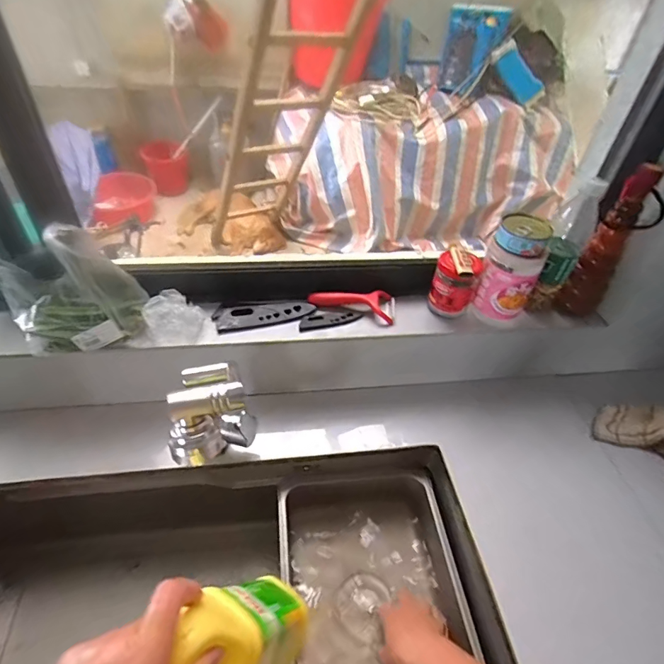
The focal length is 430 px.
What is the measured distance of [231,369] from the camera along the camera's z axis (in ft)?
1.835

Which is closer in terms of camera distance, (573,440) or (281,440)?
(573,440)

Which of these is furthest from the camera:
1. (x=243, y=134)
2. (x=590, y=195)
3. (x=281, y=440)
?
(x=243, y=134)

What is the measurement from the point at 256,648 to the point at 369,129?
8.591 ft

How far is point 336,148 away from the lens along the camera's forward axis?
8.357 feet

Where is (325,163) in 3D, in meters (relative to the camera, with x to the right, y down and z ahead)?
(-0.041, -1.038, 2.614)

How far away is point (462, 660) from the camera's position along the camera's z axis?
1.478 feet

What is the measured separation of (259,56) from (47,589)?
163.9 centimetres

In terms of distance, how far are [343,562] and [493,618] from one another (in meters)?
0.226

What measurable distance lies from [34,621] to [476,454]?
29.56 inches

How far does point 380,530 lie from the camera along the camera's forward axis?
0.704 m

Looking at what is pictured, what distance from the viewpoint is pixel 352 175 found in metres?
2.626

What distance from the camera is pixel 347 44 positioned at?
1.614 m

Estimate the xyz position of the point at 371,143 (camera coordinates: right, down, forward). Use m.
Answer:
(0.234, -1.125, 2.536)

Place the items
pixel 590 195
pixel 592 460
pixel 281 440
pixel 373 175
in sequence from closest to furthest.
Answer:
pixel 590 195 < pixel 592 460 < pixel 281 440 < pixel 373 175

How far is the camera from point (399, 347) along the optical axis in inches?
28.19

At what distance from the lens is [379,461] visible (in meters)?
0.667

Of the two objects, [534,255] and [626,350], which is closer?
[534,255]

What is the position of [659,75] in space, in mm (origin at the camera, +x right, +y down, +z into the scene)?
(424, -333, 551)

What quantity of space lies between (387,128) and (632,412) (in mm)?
2252

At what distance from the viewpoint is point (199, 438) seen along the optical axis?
38.5 cm

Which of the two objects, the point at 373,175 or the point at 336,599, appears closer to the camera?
the point at 336,599

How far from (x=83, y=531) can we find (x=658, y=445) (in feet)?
3.148
